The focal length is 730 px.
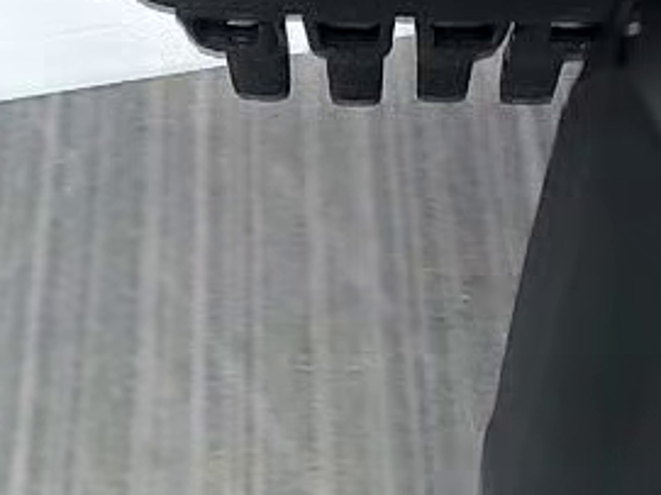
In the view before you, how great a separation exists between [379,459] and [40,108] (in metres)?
0.500

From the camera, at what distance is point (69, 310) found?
0.697 metres

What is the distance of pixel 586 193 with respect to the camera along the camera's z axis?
62mm

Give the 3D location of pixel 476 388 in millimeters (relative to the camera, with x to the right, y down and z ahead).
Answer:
(118, 113, 585)

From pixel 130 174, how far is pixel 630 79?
2.322 feet

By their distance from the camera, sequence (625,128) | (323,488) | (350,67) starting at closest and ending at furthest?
1. (625,128)
2. (350,67)
3. (323,488)

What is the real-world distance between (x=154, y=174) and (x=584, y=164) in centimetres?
68.7

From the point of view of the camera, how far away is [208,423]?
0.633m

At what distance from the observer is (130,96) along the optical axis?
0.754 m

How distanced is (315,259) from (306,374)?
0.100 m

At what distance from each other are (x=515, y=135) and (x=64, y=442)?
0.476 metres

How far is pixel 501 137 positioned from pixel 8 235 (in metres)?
0.483

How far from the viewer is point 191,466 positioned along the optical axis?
2.053 feet

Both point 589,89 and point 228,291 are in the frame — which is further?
point 228,291

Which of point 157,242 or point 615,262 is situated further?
point 157,242

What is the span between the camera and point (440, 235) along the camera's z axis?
2.059ft

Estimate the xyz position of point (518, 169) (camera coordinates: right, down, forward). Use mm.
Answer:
(166, -69, 627)

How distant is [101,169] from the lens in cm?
73.6

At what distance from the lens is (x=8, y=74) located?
75.8 centimetres

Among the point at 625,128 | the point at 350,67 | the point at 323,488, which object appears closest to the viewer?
the point at 625,128

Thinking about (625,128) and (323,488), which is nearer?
(625,128)

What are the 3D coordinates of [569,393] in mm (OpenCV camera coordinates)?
(21, 13, 62)

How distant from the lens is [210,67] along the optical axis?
739 mm
